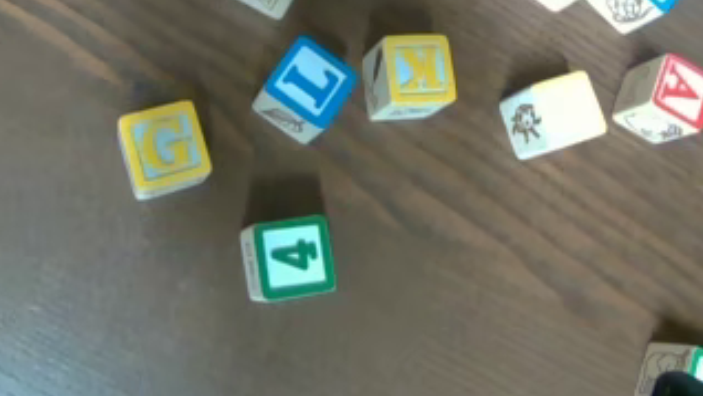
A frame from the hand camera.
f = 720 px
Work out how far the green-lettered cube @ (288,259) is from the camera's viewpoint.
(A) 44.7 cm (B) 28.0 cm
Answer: B
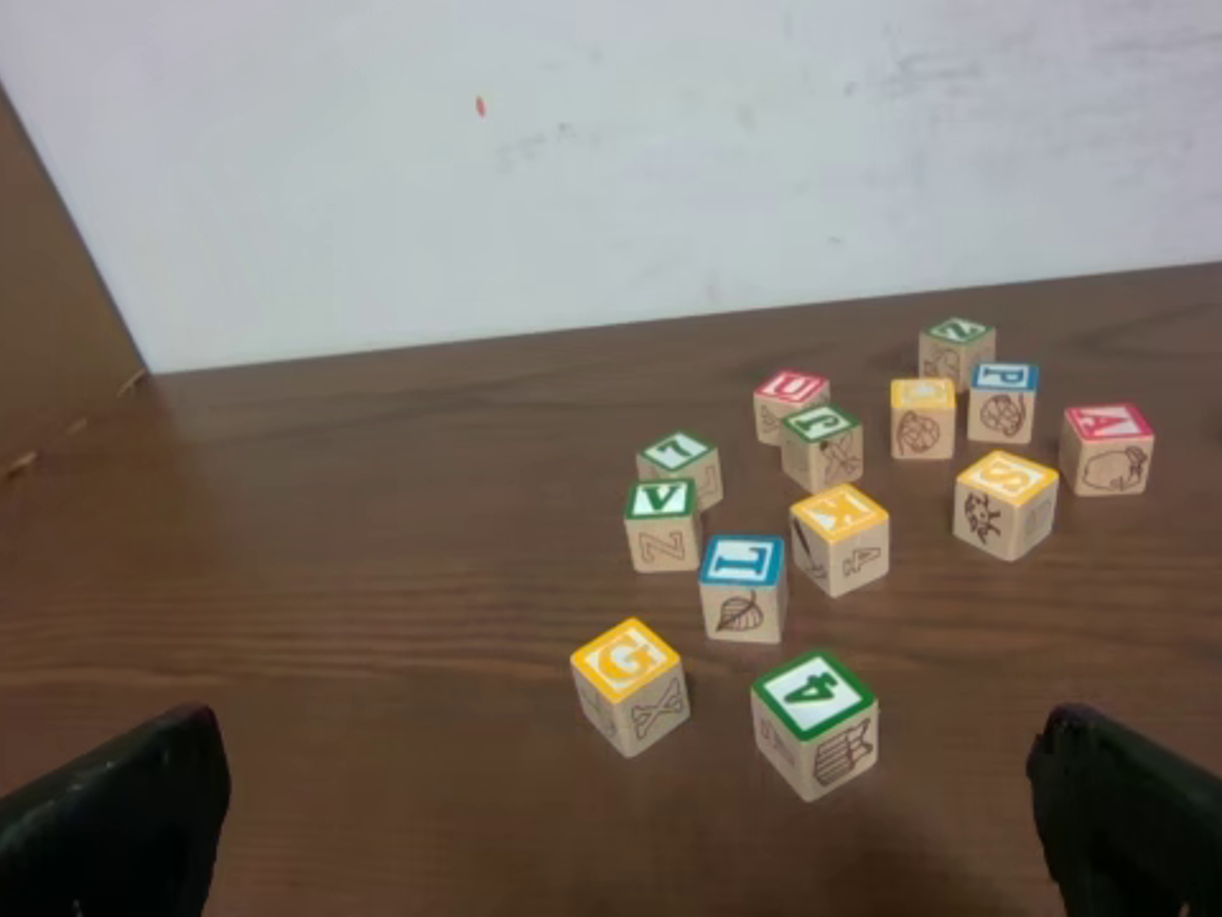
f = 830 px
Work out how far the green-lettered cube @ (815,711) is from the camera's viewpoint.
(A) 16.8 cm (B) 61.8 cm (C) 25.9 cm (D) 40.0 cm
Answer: C
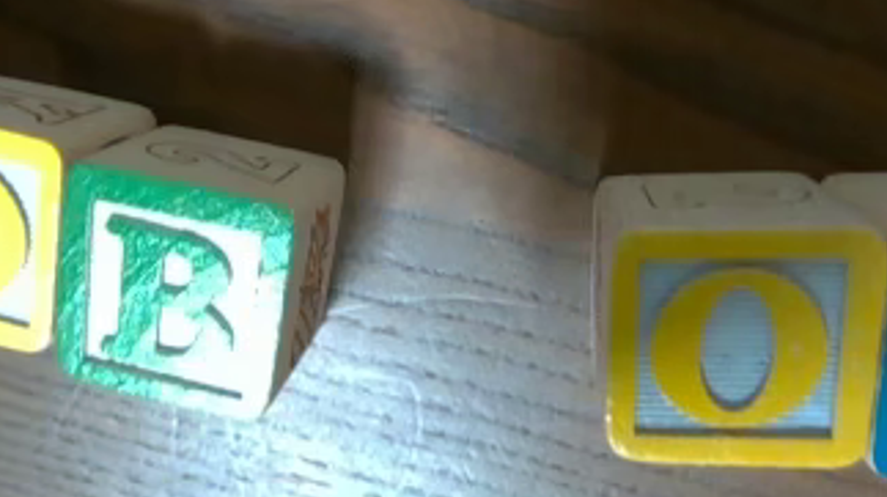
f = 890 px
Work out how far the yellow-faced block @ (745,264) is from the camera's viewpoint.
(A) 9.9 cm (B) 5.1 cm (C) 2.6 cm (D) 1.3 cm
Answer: A
